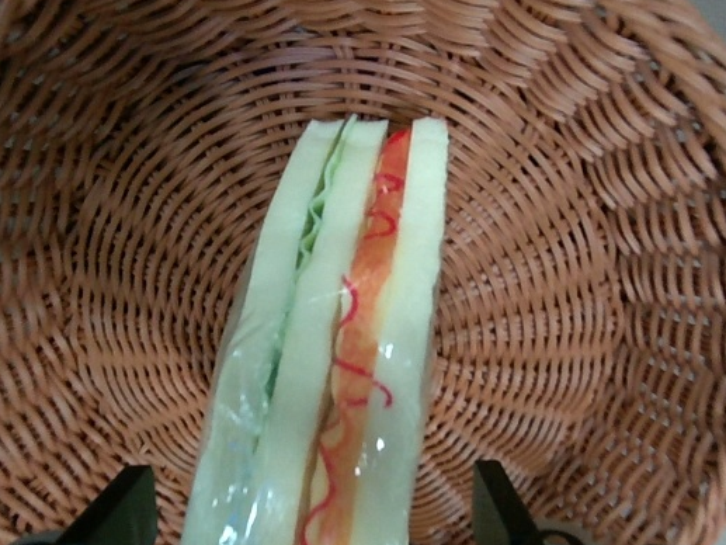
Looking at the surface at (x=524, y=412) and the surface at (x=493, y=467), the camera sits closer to the surface at (x=493, y=467).
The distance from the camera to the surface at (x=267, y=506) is 12 cm.
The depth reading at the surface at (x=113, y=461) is 24 cm.
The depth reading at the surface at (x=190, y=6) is 16 cm.
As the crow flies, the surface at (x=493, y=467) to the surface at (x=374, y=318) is 5 cm.
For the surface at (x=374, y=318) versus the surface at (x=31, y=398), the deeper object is the surface at (x=31, y=398).
